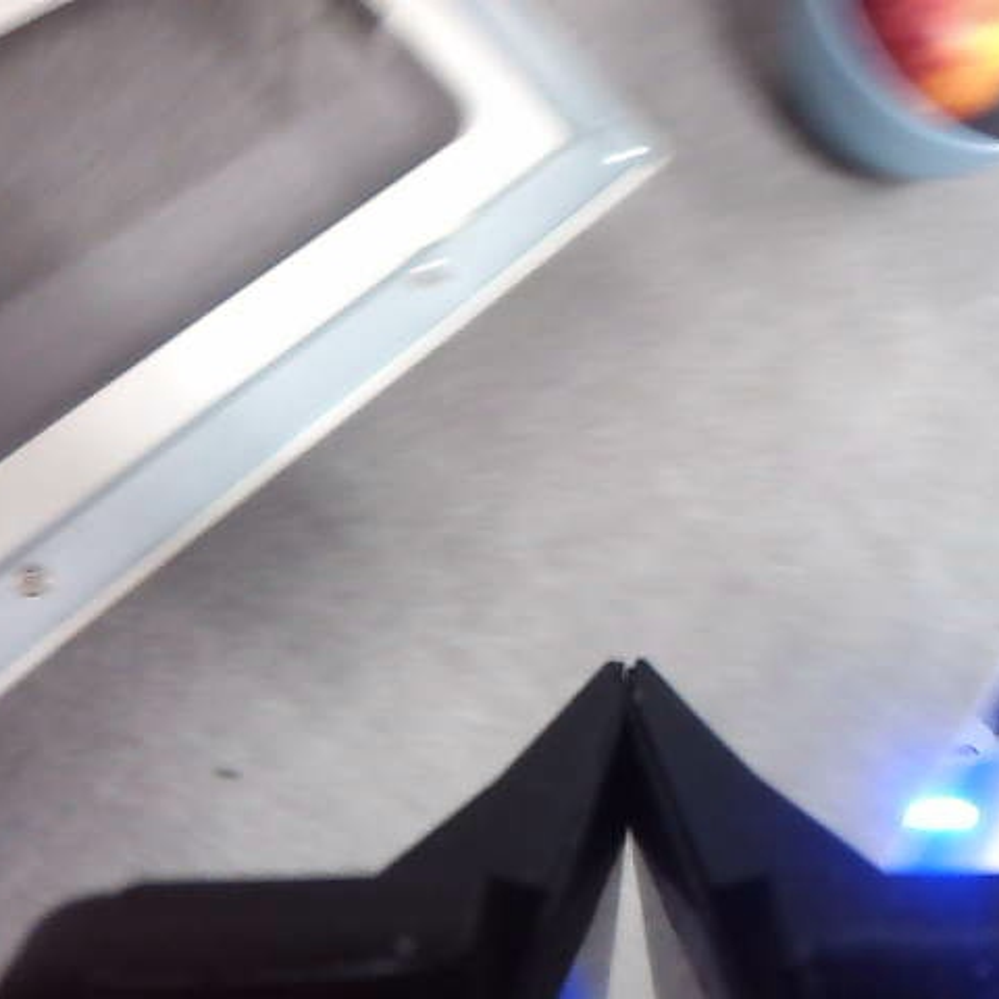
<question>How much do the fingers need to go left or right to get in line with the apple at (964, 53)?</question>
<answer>12.3 centimetres to the right.</answer>
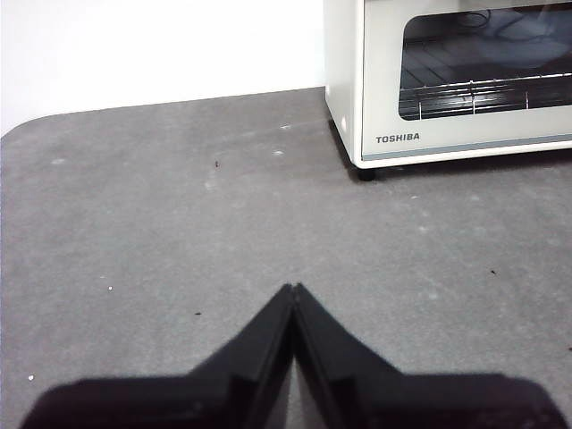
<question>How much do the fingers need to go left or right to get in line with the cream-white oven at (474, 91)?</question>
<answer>16.2 centimetres to the right.</answer>
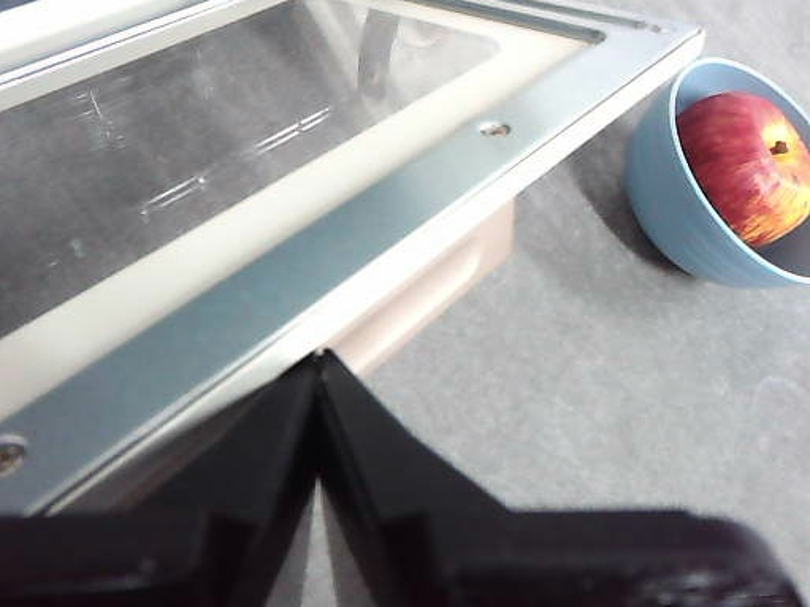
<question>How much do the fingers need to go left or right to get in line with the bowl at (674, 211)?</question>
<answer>16.9 centimetres to the right.</answer>
